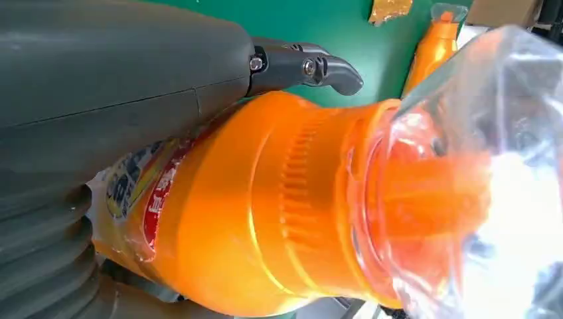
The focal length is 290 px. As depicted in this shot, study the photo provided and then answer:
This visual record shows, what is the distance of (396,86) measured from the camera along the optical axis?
595 millimetres

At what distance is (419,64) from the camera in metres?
0.553

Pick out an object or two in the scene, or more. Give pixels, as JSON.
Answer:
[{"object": "held bottle", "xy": [265, 220]}]

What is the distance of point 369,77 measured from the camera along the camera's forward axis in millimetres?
491
